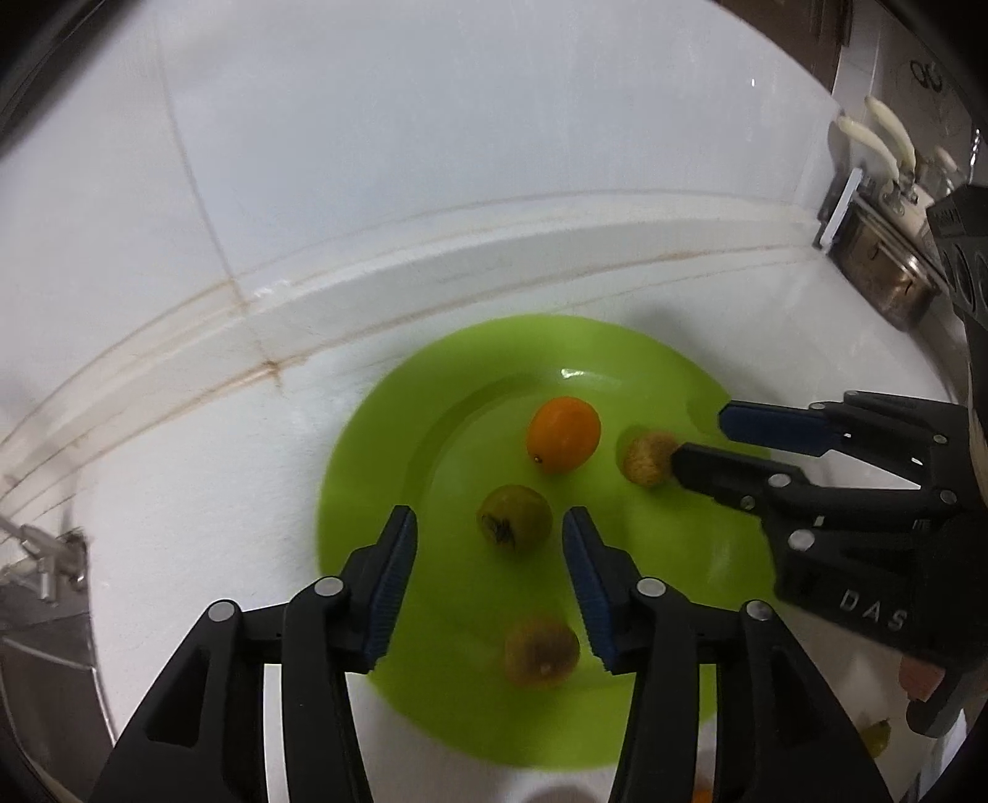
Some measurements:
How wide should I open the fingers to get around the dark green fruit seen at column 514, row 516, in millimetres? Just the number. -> 28
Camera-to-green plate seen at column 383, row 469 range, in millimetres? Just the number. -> 155
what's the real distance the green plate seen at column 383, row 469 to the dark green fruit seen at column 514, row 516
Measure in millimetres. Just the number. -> 60
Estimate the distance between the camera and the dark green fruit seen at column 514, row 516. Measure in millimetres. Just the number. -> 132
